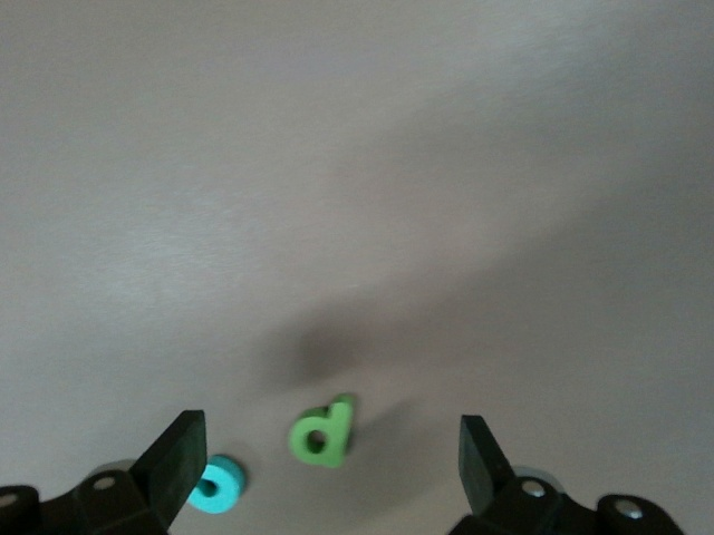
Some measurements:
Point (45, 329) appears at a camera distance of 0.194 m.
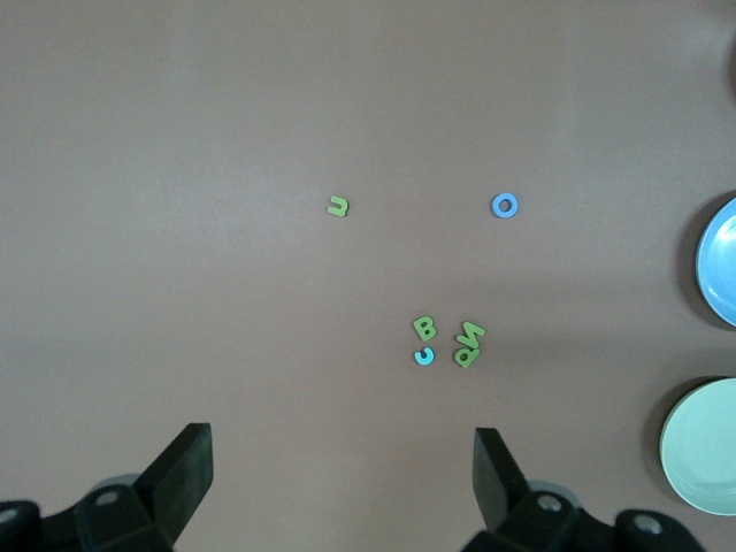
Point (599, 167) appears at a camera distance of 0.602 m.
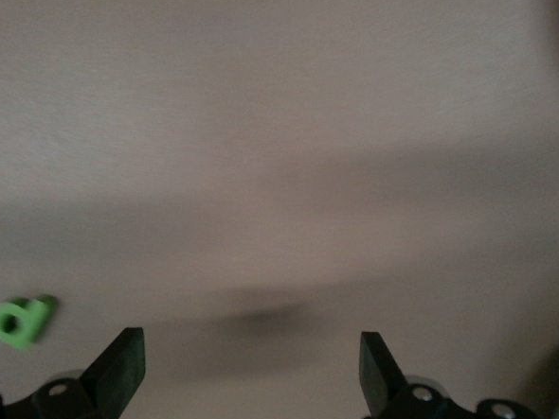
Point (558, 135) appears at a camera distance of 0.194 m.
